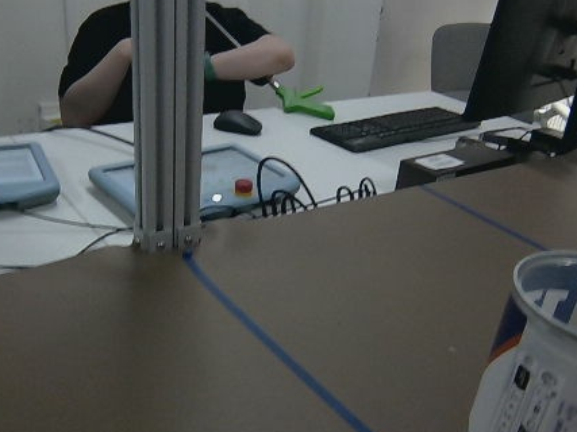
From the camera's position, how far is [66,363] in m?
0.484

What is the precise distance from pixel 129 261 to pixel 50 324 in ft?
0.400

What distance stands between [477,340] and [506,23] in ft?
2.220

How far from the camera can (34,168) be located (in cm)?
101.1

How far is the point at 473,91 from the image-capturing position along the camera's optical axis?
1094mm

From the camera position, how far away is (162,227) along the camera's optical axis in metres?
0.643

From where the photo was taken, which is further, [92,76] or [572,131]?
[92,76]

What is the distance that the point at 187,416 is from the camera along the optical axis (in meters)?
0.448

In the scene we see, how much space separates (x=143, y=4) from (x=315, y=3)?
225.0cm

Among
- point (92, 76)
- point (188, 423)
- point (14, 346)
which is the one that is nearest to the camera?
point (188, 423)

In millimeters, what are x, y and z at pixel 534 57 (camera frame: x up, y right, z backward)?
(291, 451, -1188)

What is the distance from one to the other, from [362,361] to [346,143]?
2.785 ft

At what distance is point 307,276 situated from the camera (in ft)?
2.104

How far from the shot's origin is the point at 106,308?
1.816 ft

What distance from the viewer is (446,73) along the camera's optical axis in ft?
7.585

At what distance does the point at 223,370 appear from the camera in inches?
19.54

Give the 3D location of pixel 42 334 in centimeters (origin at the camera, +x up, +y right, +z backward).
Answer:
(-9.9, -20.6, -51.3)

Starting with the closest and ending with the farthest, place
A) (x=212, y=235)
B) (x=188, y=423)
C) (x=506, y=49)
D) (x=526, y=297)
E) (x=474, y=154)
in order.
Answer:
(x=526, y=297) < (x=188, y=423) < (x=212, y=235) < (x=506, y=49) < (x=474, y=154)

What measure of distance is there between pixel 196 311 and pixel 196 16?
0.881 ft

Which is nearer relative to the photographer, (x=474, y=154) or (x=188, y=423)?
(x=188, y=423)

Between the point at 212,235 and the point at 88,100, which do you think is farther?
the point at 88,100

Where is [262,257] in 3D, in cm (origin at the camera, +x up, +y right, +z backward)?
(-4.4, -2.8, -66.9)

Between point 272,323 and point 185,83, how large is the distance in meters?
0.239
